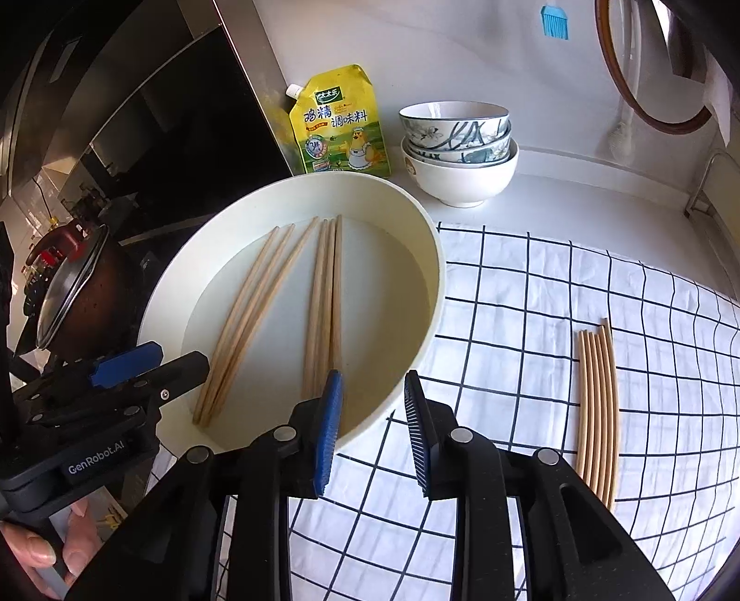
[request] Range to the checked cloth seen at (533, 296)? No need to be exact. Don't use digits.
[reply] Two hundred thirty-three millimetres.
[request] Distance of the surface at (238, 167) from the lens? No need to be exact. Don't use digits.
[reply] Three hundred fifty-five millimetres.
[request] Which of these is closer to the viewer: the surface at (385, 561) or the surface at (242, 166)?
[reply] The surface at (385, 561).
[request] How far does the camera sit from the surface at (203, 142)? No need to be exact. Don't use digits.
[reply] Three hundred nineteen millimetres.
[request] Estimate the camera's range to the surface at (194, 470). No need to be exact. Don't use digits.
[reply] Fifty-six millimetres.
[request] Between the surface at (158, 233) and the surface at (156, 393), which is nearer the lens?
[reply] The surface at (156, 393).
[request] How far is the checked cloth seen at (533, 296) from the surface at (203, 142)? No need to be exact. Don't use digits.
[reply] Four hundred sixty-two millimetres.
